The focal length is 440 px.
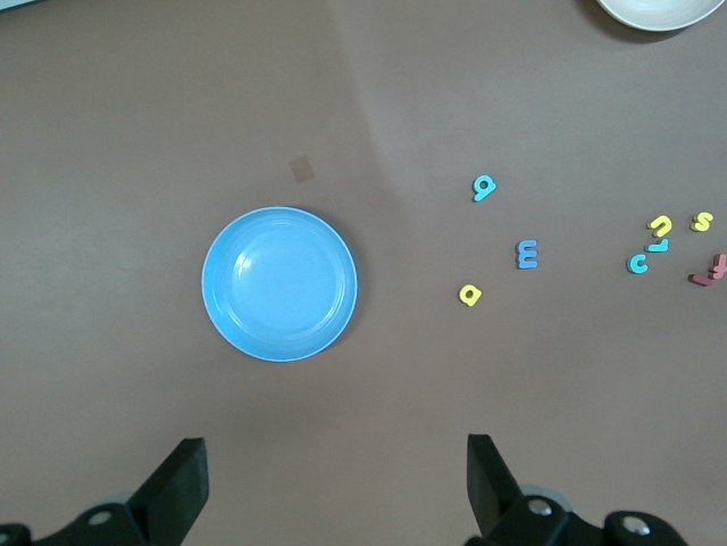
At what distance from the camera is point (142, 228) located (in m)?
0.575

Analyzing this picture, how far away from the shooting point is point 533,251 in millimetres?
578

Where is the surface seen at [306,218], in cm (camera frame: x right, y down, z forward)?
(-7.7, -7.5, 56.0)

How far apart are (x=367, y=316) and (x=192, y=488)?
45.4 centimetres

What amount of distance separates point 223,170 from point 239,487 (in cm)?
43.4

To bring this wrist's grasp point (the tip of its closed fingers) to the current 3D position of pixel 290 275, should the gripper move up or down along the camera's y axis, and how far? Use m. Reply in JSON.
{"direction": "up", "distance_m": 0.065}

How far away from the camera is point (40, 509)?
2.011ft

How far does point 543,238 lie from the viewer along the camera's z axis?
22.76 inches

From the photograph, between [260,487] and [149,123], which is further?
[260,487]

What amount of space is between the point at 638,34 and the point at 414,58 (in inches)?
11.26

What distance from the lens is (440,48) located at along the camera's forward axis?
0.553 metres

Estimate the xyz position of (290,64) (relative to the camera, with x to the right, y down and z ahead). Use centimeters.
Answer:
(-9.7, -27.0, 55.4)

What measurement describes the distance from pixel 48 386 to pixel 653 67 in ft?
2.962

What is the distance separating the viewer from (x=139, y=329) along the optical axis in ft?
1.930

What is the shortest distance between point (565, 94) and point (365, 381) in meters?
0.455

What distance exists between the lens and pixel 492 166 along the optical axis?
0.568 metres

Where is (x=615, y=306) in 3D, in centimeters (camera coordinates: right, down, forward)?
(33.3, 3.8, 58.7)

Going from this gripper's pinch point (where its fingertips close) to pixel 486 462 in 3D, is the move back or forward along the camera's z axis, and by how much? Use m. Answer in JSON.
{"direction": "back", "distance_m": 0.037}

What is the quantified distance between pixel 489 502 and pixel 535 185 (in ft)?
1.700

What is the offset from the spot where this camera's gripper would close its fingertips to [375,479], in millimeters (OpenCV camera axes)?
(22, 218, 447)

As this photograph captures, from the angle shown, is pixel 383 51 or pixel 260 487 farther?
pixel 260 487

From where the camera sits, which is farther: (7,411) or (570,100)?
(7,411)

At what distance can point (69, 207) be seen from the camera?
57.1cm

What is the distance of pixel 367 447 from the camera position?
60.6cm

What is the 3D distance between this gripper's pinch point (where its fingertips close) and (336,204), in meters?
0.439
